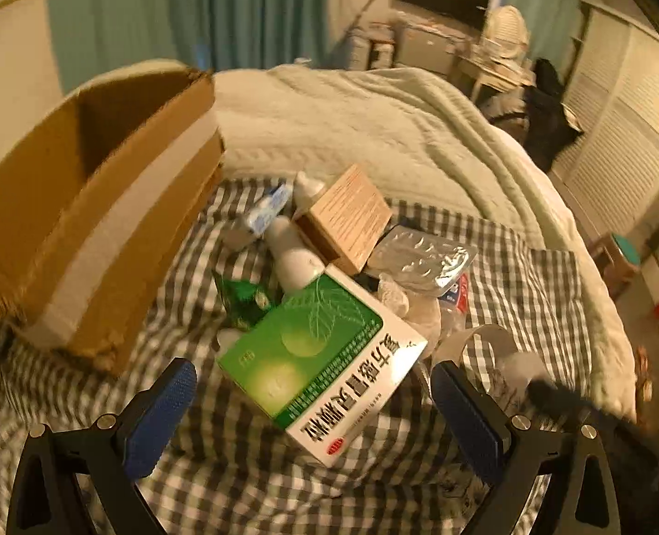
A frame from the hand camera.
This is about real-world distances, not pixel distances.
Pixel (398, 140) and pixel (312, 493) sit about 480 millimeters from each other.
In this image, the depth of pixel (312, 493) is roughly 162 millimeters.
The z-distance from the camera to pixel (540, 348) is 267 millimeters.
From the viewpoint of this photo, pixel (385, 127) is 448 millimeters away.
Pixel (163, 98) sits 222 millimeters from the camera.
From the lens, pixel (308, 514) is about 154 millimeters away.
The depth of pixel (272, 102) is 461 millimeters.
